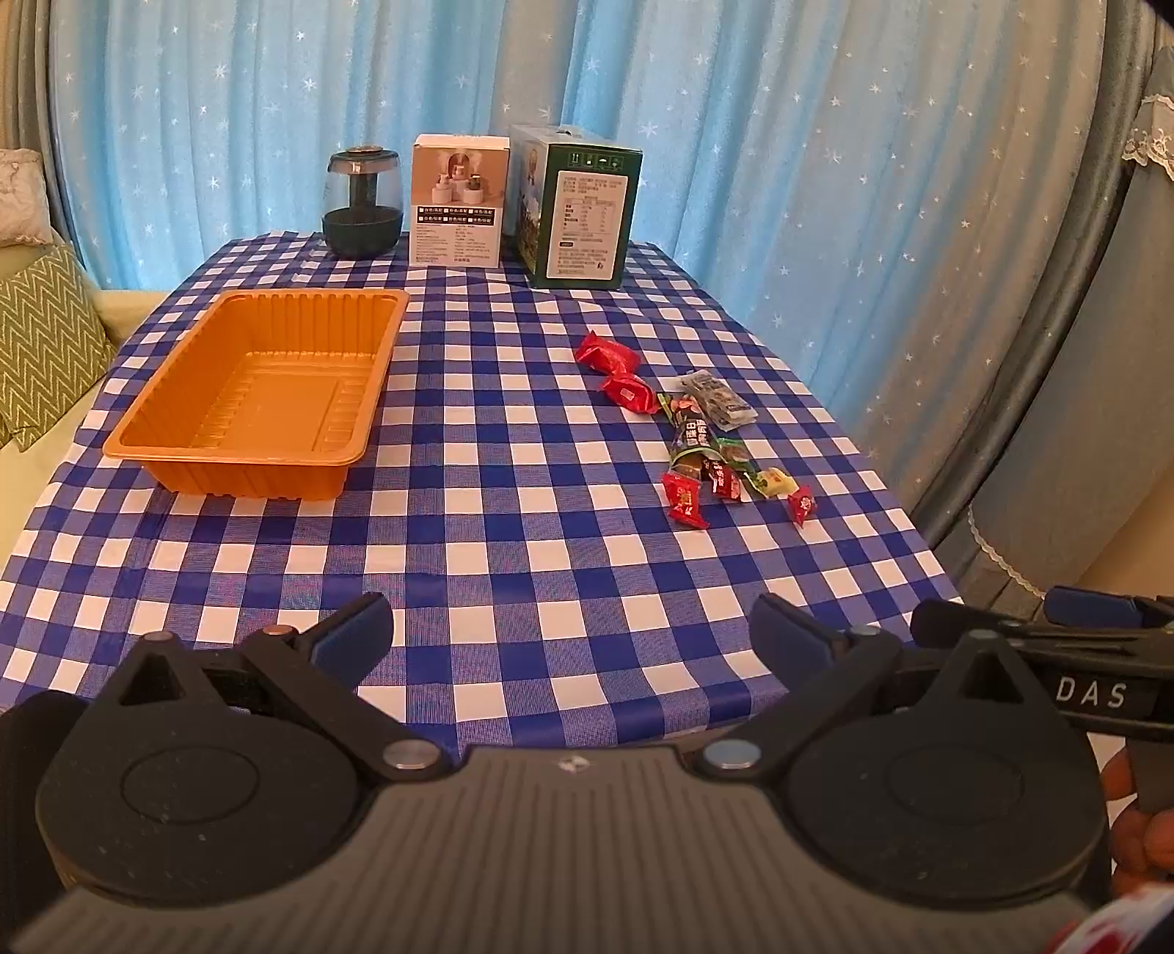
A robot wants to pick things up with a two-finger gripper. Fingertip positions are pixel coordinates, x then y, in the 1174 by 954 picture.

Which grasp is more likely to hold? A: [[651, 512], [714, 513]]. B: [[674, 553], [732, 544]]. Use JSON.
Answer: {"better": "A", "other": "misses"}

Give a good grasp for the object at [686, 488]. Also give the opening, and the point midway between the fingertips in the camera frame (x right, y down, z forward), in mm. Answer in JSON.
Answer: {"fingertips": [[652, 502], [708, 504]], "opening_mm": 47, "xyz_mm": [85, 31, 425]}

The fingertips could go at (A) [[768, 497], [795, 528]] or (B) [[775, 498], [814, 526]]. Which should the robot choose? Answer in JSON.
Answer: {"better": "B", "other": "slips"}

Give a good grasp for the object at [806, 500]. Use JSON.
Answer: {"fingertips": [[779, 494], [817, 522]]}

